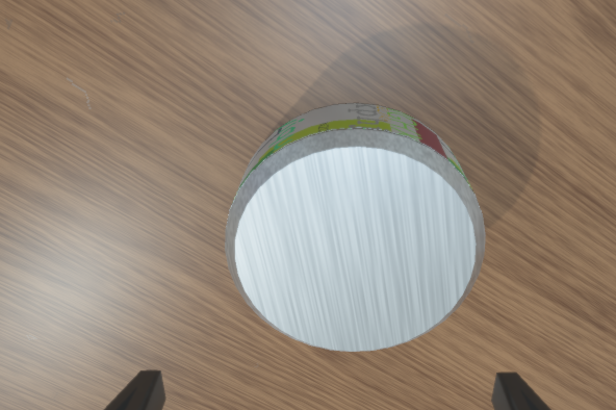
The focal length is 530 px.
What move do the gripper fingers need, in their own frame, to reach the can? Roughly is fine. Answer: 8 millimeters right, 4 millimeters up, 60 millimeters forward
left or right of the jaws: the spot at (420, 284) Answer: right
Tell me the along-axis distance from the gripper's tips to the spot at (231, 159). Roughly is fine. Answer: 96 millimeters
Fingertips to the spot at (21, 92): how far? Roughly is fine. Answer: 149 millimeters
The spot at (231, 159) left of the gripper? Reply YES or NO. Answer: YES
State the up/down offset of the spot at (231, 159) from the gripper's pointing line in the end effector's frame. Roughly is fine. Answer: 13 millimeters up
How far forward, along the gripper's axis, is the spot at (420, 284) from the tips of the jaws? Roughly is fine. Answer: 60 millimeters
